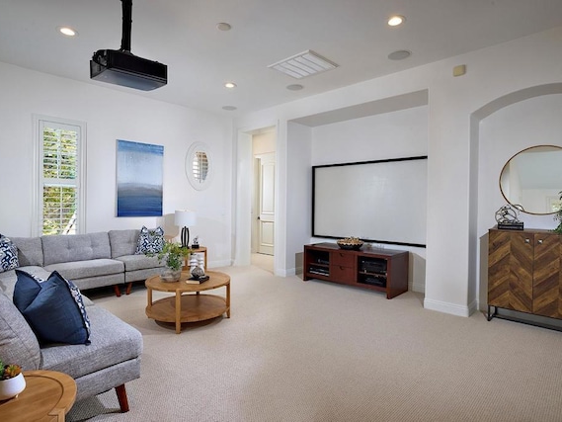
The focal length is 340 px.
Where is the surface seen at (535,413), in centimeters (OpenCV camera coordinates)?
(157, 125, 209)

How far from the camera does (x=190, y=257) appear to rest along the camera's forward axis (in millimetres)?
5767

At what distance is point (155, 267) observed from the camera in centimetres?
499

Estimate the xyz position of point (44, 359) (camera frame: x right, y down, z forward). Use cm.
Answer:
(-128, 80, 187)

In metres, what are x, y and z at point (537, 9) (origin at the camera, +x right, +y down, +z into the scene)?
(2.25, -1.76, 2.96)

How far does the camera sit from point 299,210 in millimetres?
6105

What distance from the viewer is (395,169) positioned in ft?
16.9

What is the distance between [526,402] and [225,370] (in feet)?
6.78

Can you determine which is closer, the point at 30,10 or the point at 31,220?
the point at 30,10

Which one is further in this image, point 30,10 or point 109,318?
point 30,10

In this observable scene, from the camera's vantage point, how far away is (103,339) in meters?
2.11

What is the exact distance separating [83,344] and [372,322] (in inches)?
109

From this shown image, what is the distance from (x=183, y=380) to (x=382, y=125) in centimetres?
451

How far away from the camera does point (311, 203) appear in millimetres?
6325

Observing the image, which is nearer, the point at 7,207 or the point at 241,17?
the point at 241,17

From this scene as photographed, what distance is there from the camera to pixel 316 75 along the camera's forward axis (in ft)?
15.0

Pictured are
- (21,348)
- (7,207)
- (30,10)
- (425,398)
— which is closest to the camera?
(21,348)

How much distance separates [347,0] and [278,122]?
3.18 meters

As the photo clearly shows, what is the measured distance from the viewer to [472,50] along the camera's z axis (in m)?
3.79

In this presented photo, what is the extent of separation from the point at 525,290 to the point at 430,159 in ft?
5.75

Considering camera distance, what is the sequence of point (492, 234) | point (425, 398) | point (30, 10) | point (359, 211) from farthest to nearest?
point (359, 211) > point (492, 234) > point (30, 10) > point (425, 398)

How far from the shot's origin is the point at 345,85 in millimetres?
4953

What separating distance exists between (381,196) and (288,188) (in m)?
1.55
